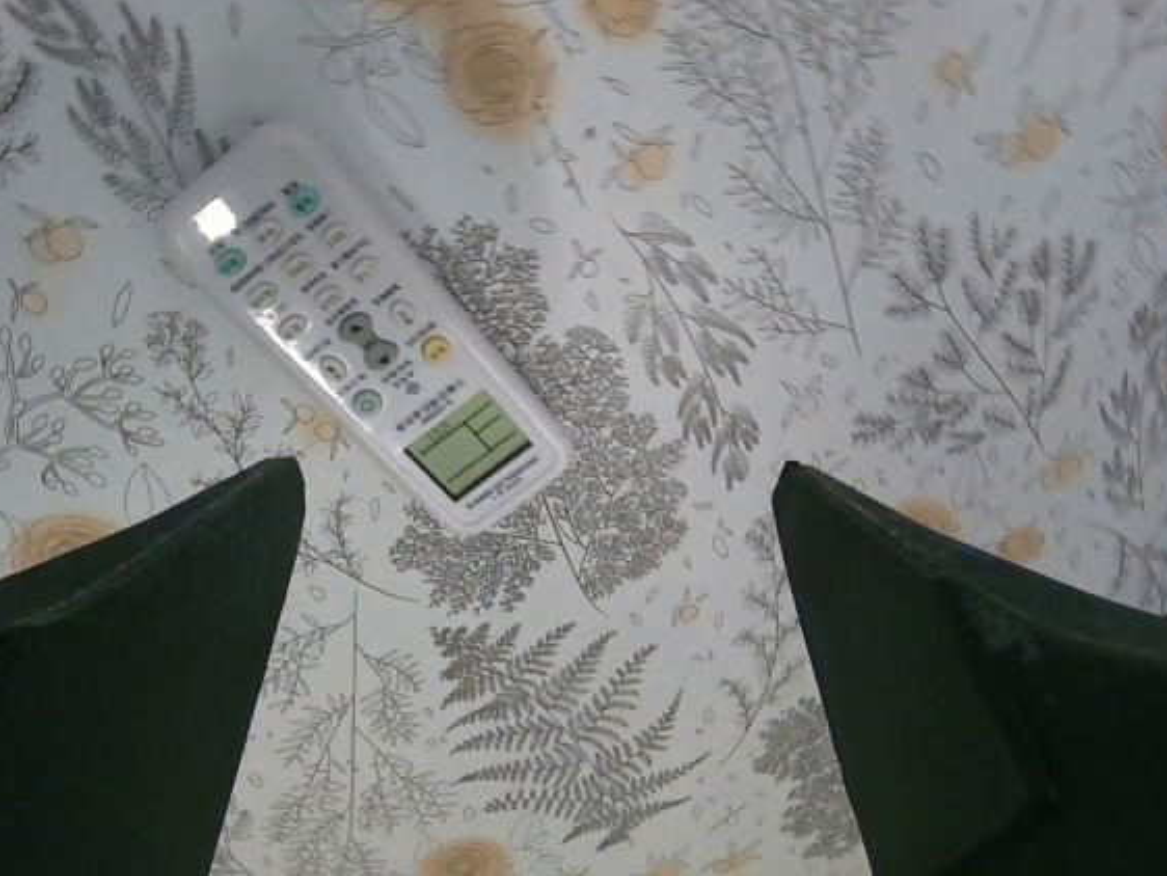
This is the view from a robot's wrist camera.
Prompt: To tow the floral table cover at x=833, y=175 closer to the centre of the photo, which side of it should the rope be tied to, left or right?
Response: Left.

Prompt: Suppose the picture is shown in a mirror. Does the white remote then appear on the right?
Response: Yes.

Prompt: Which way, left or right, should the robot turn its wrist to bring the floral table cover at x=833, y=175 to the middle of the picture?
Response: Right.

